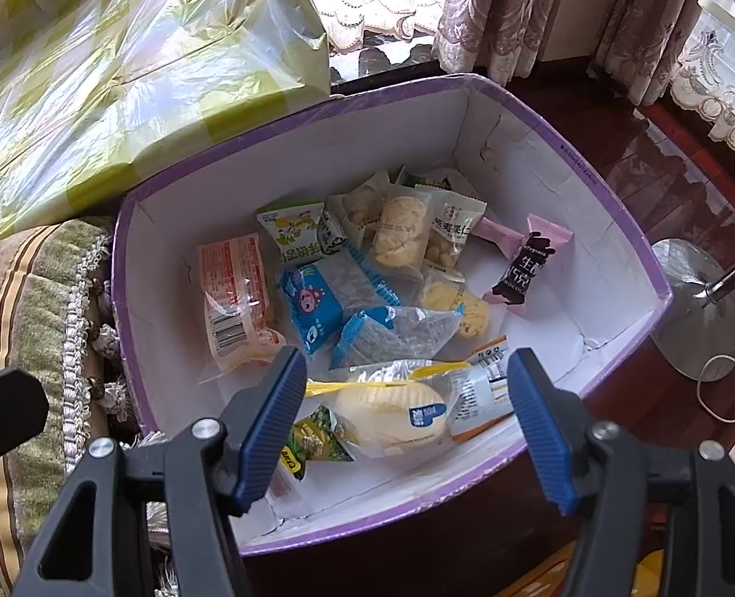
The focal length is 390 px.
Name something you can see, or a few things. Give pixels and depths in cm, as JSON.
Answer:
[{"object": "orange packet", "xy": [232, 291], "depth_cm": 26.6}, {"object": "blue packet", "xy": [312, 306], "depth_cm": 27.2}]

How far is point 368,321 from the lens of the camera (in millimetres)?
241

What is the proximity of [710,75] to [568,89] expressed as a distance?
0.620 m

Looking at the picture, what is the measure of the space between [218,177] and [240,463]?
24.5 centimetres

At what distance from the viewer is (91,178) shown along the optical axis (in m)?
0.206

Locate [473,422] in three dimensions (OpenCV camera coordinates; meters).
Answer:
(0.075, 0.091, 0.264)

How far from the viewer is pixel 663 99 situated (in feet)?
3.478

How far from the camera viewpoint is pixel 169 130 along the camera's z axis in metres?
0.219

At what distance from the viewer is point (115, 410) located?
170 millimetres

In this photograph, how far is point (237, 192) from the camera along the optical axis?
0.290 m

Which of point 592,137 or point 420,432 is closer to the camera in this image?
point 420,432

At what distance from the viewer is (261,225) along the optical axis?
32.8 centimetres

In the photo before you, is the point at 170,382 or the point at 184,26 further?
the point at 184,26

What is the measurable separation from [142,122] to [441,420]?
285 mm

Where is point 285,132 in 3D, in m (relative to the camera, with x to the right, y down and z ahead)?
(-0.063, -0.121, 0.263)

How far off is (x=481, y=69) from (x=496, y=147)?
3.155ft

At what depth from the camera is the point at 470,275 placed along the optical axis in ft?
1.060

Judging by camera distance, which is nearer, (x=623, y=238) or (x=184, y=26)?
(x=623, y=238)
